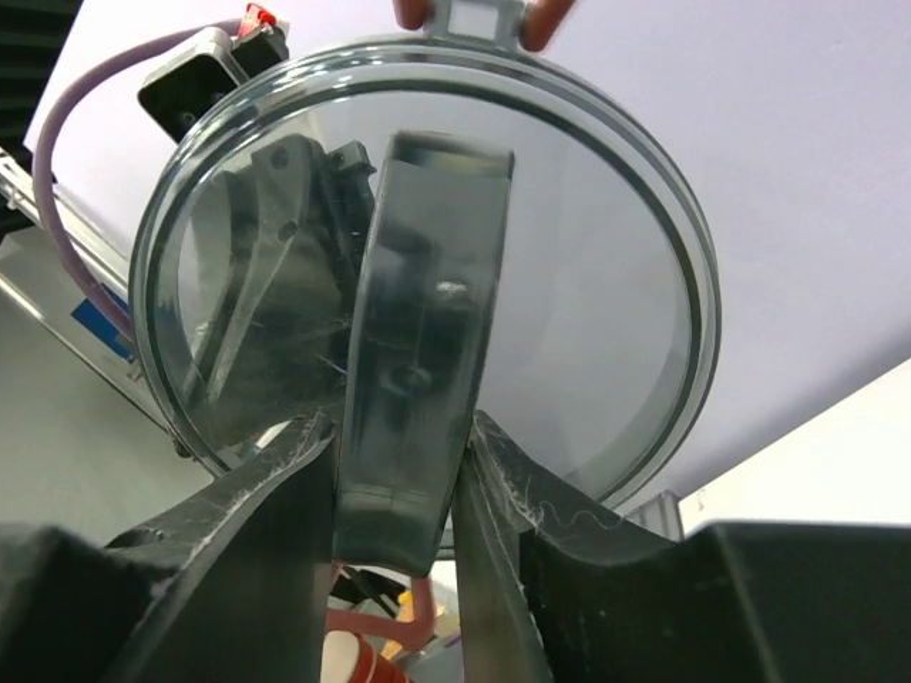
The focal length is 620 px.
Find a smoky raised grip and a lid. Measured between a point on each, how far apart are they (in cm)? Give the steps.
Smoky raised grip: pixel (420, 342), depth ~ 10.9 cm
Lid: pixel (605, 313), depth ~ 14.6 cm
Gap across the image ~ 4.5 cm
Depth gap = 14.6 - 10.9 = 3.7 cm
Straight-line distance = sqrt(gap across the image**2 + depth gap**2) = sqrt(4.5**2 + 3.7**2) = 5.8 cm
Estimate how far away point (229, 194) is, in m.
0.142
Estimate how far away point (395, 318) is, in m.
0.107
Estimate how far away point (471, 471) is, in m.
0.099
